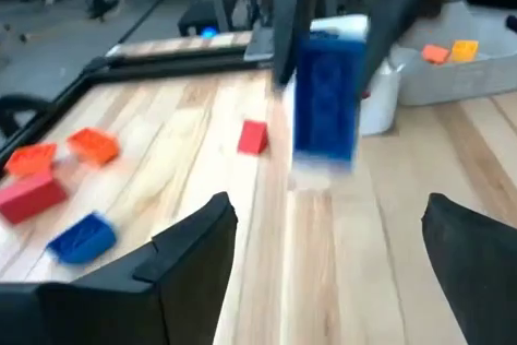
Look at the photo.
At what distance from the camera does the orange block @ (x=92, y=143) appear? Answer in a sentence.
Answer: From the lens, the orange block @ (x=92, y=143) is about 17.0 inches away.
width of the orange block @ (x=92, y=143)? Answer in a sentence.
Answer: The breadth of the orange block @ (x=92, y=143) is about 1.6 inches.
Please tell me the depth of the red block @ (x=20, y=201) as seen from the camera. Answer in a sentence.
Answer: Measured from the camera, the red block @ (x=20, y=201) is 14.1 inches away.
